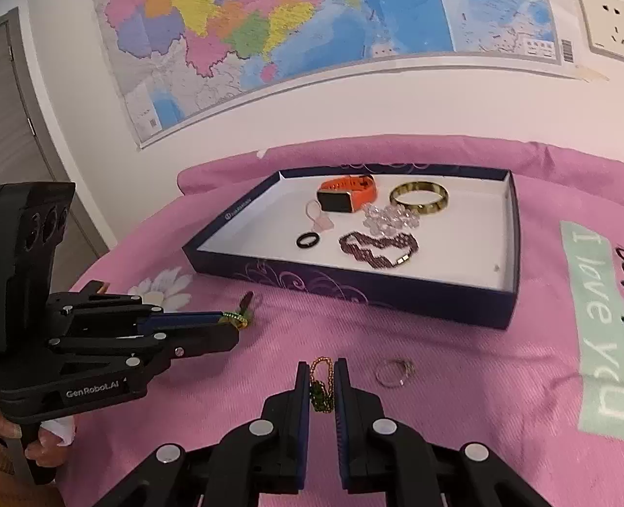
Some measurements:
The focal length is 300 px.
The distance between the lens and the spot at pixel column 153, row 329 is 15 centimeters.
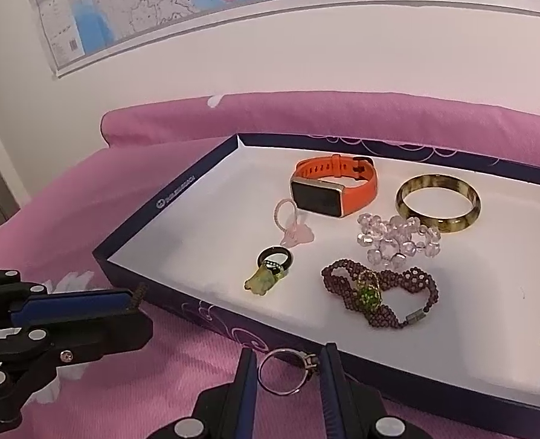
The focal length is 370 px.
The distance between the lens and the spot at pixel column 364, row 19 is 31 centimeters.
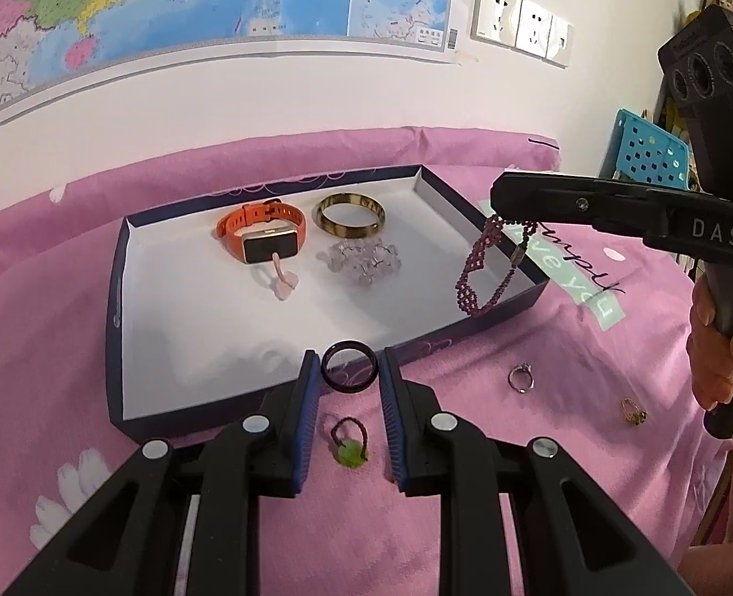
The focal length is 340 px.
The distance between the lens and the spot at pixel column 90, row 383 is 15 centimeters.
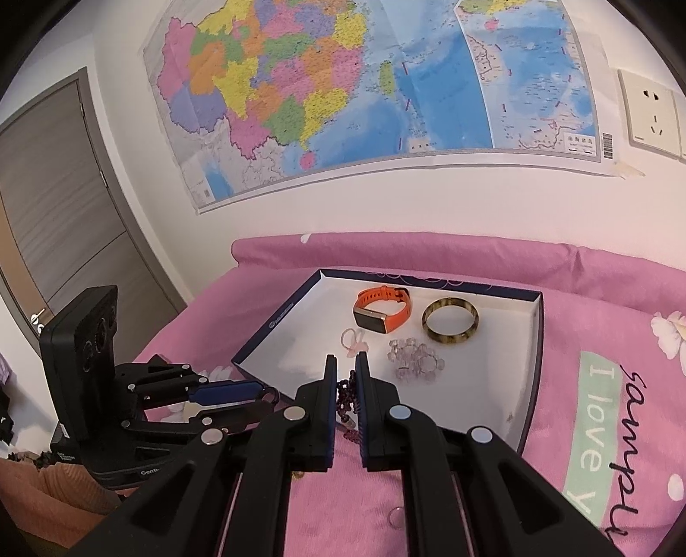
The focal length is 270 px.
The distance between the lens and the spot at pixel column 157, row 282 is 122 centimeters.
